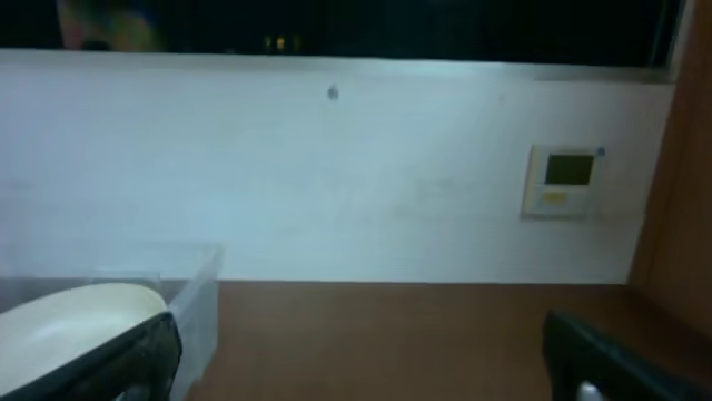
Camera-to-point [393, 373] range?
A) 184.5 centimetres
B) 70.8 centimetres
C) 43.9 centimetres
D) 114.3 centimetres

C)

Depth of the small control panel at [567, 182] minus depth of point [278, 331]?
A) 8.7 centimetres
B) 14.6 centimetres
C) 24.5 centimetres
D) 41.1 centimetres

A)

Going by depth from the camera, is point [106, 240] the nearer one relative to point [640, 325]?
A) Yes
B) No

B)

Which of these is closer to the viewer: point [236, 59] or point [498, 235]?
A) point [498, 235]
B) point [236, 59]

B)

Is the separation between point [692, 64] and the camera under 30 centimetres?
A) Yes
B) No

B)

